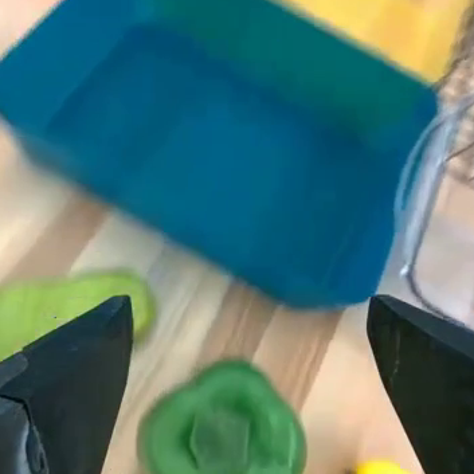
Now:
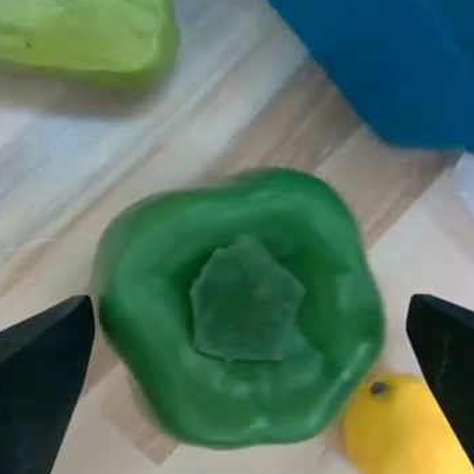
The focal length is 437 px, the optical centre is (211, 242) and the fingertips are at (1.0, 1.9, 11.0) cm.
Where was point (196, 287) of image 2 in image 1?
[192, 441]
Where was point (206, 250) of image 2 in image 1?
[191, 418]
